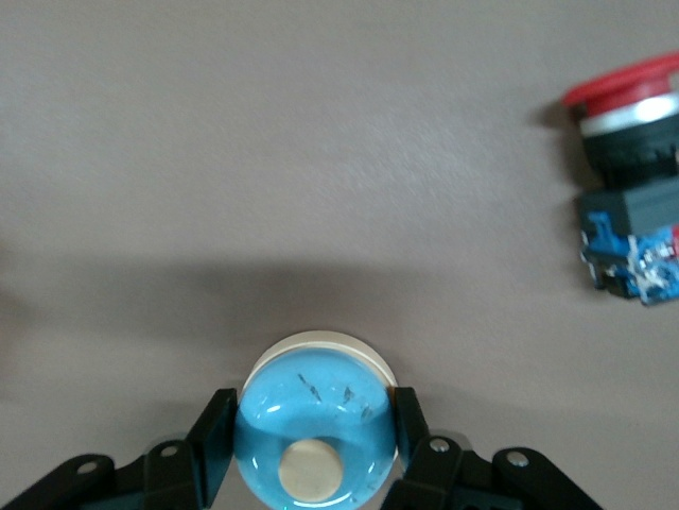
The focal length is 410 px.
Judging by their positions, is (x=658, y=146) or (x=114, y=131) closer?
(x=658, y=146)

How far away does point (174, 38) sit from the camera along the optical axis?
0.155m

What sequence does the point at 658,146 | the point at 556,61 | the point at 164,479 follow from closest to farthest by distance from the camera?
the point at 164,479 < the point at 658,146 < the point at 556,61

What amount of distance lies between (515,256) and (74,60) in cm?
18.7

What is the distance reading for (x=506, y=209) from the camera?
159 millimetres

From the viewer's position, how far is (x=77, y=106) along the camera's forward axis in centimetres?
15.8

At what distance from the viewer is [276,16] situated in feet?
0.506

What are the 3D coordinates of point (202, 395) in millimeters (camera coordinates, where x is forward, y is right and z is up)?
(167, -57, -57)

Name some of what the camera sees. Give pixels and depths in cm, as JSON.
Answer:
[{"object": "blue bell", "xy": [314, 441], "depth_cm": 12.5}]

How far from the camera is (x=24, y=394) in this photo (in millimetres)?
168

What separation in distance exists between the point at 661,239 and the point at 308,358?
4.80 inches

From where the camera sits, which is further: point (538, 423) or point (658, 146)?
point (538, 423)

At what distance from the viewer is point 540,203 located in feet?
0.521

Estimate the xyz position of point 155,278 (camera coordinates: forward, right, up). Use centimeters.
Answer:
(16.3, -7.4, -0.9)

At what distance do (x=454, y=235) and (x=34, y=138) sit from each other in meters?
0.169

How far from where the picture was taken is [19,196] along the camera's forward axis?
16.1 cm

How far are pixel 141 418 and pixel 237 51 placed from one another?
15.2 cm

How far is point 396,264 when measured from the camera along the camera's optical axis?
0.531 feet
